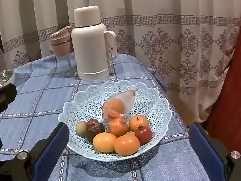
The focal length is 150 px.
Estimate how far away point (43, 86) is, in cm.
47.8
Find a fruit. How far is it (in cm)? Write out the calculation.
Position in the image: (116, 133)
Opposite edges: (108, 131), (126, 122)
Apparent size = √((126 - 108)² + (131 - 122)²) = 20 px
Actual size ≈ 3.8 cm
Depth = focal length × actual size / apparent size = 150 × 3.8 / 20 = 28.5 cm
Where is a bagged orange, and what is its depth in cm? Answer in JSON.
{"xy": [117, 106], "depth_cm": 28.7}
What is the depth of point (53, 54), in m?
0.603
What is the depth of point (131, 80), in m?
0.477
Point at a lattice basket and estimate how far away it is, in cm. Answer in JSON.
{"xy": [161, 108], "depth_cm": 29.9}
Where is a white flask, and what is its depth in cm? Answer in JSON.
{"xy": [90, 44], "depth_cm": 44.7}
